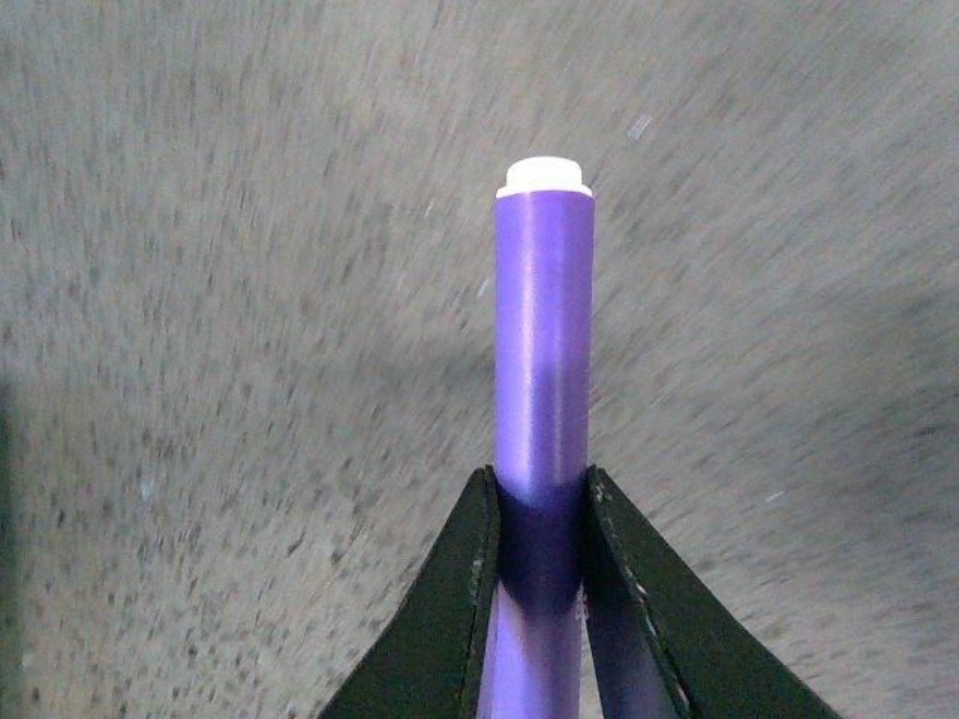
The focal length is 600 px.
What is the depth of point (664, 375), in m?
0.206
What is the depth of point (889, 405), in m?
0.210
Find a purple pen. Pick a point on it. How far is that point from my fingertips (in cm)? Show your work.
Where the fingertips would meet: pixel (532, 493), depth ~ 10.2 cm
Purple pen: pixel (544, 202), depth ~ 8.8 cm
Forward = object depth - fingertip depth = 8.8 - 10.2 = -1.4 cm
Right of the fingertips ~ 0.1 cm
Down from the fingertips ~ -4.6 cm
Distance = sqrt(forward**2 + right**2 + down**2) = sqrt((-1.4)**2 + 0.1**2 + (-4.6)**2) = 4.8 cm
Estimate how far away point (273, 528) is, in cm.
17.8
